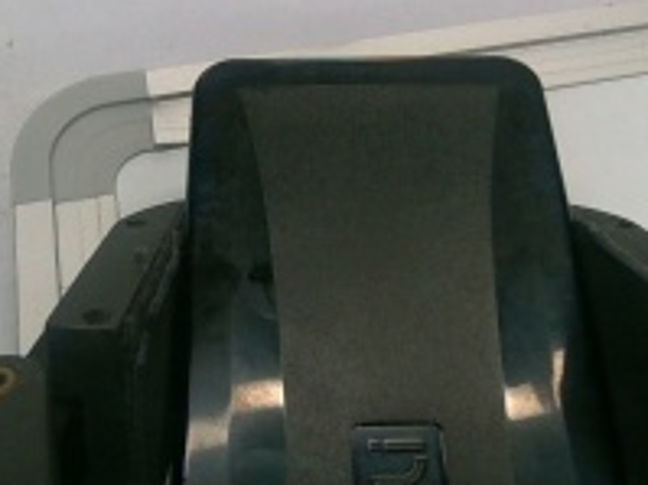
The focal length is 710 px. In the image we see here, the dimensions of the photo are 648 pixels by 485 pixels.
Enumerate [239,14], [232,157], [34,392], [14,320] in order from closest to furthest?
[34,392] < [232,157] < [14,320] < [239,14]

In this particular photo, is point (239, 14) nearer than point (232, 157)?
No

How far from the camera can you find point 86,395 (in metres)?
0.067

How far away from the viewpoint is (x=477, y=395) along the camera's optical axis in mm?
73

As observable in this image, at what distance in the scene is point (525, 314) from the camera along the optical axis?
0.079m

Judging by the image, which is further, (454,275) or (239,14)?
(239,14)

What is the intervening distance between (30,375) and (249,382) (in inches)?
0.85

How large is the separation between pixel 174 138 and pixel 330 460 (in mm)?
74

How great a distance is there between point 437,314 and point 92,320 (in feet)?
0.118

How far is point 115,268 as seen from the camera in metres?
0.078

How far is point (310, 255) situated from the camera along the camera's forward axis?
7.9cm

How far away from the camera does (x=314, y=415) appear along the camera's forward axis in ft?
0.234

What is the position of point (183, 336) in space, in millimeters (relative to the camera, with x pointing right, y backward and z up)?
(-16, -80, -11)

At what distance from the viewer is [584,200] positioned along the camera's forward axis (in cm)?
12.8

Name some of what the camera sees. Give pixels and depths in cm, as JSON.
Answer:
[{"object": "black eraser", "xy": [363, 281], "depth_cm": 7.8}]

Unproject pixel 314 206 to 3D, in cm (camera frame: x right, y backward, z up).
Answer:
(-0.1, -8.2, 0.4)

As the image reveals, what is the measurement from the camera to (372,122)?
0.087 m

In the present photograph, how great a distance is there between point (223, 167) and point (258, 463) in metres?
0.035
